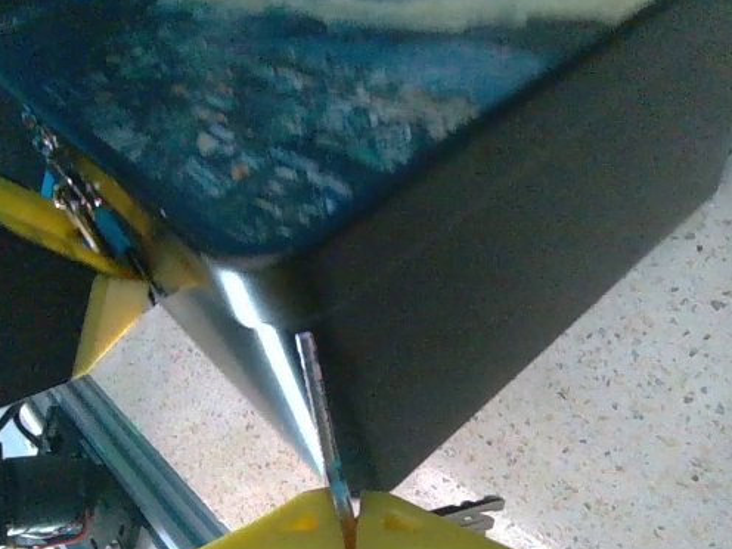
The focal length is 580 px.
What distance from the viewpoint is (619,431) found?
0.722ft

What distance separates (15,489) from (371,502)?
468 millimetres

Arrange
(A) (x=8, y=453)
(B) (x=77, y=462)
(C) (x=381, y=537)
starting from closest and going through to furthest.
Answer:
(C) (x=381, y=537)
(B) (x=77, y=462)
(A) (x=8, y=453)

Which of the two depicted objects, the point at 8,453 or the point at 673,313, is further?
the point at 8,453

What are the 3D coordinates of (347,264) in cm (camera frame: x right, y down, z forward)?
(-0.3, -0.1, 8.6)

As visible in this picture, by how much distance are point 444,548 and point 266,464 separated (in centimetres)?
29.9

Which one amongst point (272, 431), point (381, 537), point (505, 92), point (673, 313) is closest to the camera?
point (381, 537)

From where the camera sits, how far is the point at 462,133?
9.3cm

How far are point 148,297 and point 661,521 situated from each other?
19.7 centimetres

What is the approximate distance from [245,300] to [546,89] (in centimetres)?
6.1

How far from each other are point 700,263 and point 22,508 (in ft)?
1.607

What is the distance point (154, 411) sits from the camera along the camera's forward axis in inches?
17.46

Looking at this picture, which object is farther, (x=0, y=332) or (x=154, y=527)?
(x=154, y=527)

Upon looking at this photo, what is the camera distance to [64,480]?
46.3 centimetres

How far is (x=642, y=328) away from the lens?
220 mm

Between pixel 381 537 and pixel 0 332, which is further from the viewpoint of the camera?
pixel 0 332

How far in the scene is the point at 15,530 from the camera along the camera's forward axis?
0.434 m

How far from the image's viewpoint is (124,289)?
0.172 meters

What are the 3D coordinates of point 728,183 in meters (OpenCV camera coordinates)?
(0.128, -0.032, 0.209)

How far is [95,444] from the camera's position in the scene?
503 millimetres

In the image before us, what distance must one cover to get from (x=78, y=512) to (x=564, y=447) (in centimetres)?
42.4

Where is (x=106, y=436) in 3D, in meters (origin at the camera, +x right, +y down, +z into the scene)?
(-0.228, 0.142, 0.490)

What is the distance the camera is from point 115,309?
0.562 ft
